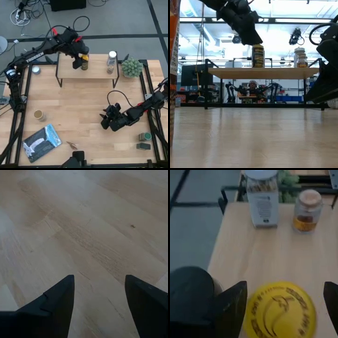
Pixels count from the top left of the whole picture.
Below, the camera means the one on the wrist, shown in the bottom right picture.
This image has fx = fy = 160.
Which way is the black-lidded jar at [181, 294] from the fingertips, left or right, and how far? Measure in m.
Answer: 0.068 left
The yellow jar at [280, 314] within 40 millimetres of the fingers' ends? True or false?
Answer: true
